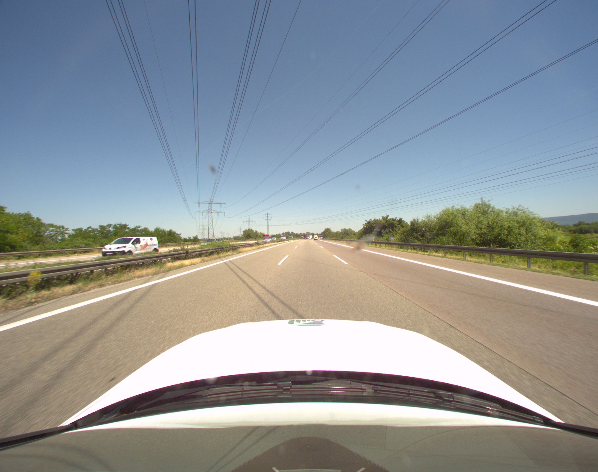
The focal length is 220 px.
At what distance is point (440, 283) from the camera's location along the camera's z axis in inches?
275

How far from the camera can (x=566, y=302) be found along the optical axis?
485 cm

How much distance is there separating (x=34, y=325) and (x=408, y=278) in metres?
9.41

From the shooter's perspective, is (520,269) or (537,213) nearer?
(520,269)

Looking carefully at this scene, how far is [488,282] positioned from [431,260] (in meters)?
6.47

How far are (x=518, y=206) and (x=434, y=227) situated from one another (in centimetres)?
781

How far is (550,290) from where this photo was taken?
19.5 ft

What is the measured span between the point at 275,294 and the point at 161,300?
2816 millimetres

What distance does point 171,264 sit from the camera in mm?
12301

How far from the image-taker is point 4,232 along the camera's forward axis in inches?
842

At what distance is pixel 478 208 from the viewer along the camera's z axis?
24.8 m

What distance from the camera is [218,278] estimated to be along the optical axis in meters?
8.59

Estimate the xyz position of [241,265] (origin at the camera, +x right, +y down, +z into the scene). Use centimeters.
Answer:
(-346, 170, 1250)

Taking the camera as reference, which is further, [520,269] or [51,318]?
[520,269]

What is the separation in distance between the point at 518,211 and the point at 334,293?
88.1 ft

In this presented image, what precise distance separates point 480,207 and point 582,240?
26.3ft

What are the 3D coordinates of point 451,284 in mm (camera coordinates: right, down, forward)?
(4527, 1511, 6822)

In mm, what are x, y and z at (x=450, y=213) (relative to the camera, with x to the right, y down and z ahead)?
(14798, -2056, 22460)

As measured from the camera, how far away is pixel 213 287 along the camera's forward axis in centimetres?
705

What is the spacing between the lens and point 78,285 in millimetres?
7290

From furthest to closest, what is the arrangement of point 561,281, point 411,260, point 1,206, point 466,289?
point 1,206
point 411,260
point 561,281
point 466,289

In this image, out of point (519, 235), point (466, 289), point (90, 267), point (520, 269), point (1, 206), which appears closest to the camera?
point (466, 289)

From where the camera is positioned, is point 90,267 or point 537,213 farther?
point 537,213
